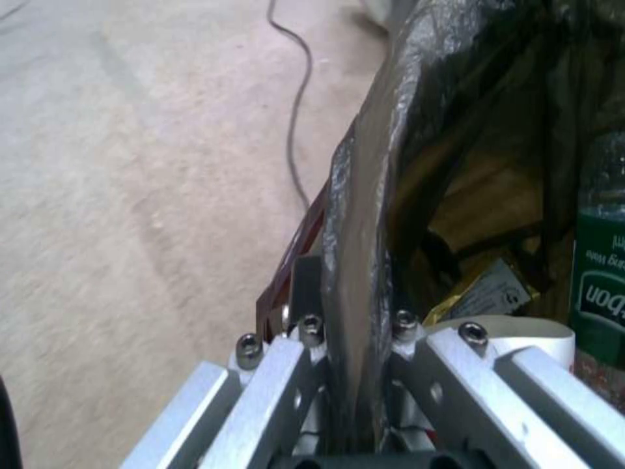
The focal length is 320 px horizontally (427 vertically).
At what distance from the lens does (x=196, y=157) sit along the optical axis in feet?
2.01

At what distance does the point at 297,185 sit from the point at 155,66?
0.49m

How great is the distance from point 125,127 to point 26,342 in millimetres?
371

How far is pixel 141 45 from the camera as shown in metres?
0.86

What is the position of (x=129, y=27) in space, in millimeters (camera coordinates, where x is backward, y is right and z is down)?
(-913, -525, -446)

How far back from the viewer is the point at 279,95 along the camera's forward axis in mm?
730

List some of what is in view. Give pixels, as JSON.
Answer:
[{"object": "yellow wrapper", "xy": [455, 307]}]

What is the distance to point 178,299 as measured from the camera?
0.45 m

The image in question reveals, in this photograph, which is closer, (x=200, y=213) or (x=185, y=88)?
(x=200, y=213)

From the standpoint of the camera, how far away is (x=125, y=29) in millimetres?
907

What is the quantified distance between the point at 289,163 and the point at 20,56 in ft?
2.54

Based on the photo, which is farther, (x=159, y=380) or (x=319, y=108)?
(x=319, y=108)

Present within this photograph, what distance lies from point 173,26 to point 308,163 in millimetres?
613

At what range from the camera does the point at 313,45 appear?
2.827ft

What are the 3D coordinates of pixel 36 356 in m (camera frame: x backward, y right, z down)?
(-0.400, -0.347, 0.115)

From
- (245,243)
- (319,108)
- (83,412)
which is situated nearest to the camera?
(83,412)

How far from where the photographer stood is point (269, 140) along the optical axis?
2.113ft

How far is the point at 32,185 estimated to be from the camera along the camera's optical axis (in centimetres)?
56.4
